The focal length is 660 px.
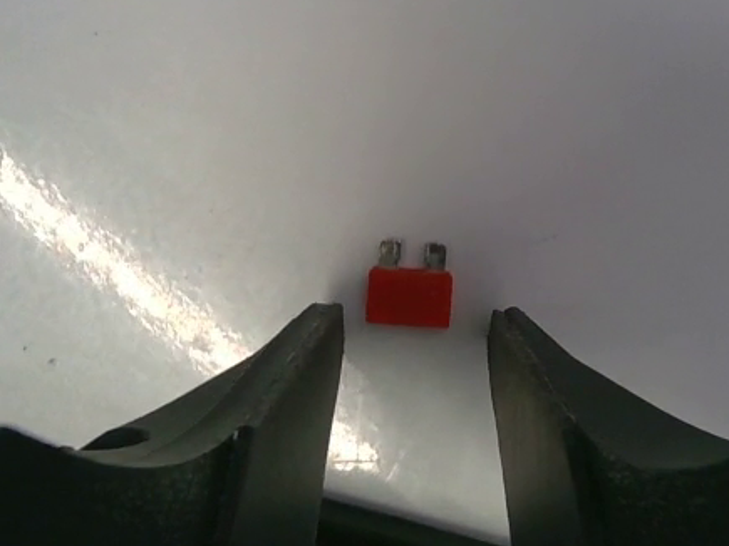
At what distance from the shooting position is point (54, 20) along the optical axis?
0.14 m

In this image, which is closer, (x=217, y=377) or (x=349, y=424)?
(x=217, y=377)

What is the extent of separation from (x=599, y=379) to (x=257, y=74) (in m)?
0.09

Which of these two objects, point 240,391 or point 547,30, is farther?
point 547,30

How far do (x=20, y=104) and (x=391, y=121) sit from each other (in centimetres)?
8.0

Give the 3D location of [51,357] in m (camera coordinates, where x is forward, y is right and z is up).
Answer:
(0.165, -0.074, -0.020)

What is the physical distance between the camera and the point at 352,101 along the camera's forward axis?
140mm

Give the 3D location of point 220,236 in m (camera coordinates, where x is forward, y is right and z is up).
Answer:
(0.152, -0.032, 0.008)

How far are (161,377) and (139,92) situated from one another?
2.63 inches

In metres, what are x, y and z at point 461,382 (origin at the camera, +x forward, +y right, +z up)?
(0.159, 0.024, -0.026)

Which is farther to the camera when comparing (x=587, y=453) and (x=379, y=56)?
(x=379, y=56)

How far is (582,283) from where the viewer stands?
149 mm

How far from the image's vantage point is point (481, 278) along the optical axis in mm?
150

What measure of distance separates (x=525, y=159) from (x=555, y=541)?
0.283 ft

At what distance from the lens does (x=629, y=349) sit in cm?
15.3

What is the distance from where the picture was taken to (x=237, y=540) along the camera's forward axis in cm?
6.8

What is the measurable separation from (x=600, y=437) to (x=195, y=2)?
11.5cm

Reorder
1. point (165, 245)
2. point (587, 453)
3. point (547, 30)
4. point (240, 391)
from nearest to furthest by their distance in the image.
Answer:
point (587, 453)
point (240, 391)
point (547, 30)
point (165, 245)

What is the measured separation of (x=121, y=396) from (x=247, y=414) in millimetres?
93

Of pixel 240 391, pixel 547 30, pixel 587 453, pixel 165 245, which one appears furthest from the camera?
pixel 165 245

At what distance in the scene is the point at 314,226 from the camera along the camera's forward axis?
149 millimetres

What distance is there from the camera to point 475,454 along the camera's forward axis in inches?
6.49

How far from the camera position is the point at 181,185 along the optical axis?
0.488 feet
